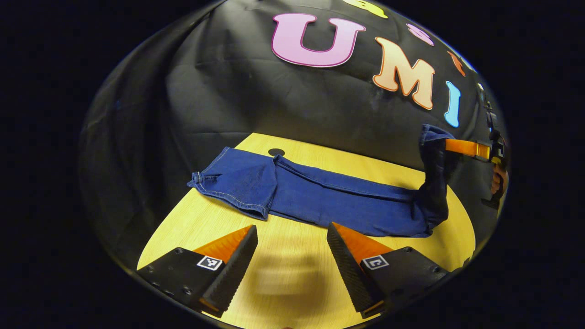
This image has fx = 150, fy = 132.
Please tell me the depth of the surface at (405, 208) as seen from the camera. Give it in m.
Answer:
0.307 m
I need the actual distance from the surface at (405, 208) to the surface at (327, 114), not the on-screen one. Give it in m.
Answer:
0.431 m
how far apart the surface at (385, 253) and the surface at (345, 236)
Give it in m.
Answer:
0.045 m
How distant is the surface at (260, 64) from the surface at (282, 209) in m?
Answer:
0.518 m
Tell me the distance from the viewpoint to the surface at (327, 114). Give it in m.
Answer:
0.480 m
Could you estimate how far the surface at (282, 209) is from the camera in m?
Answer:
0.267 m
Work out how far the surface at (314, 103) is from the camera's viewpoint. Give it in m.
Answer:
0.461 m
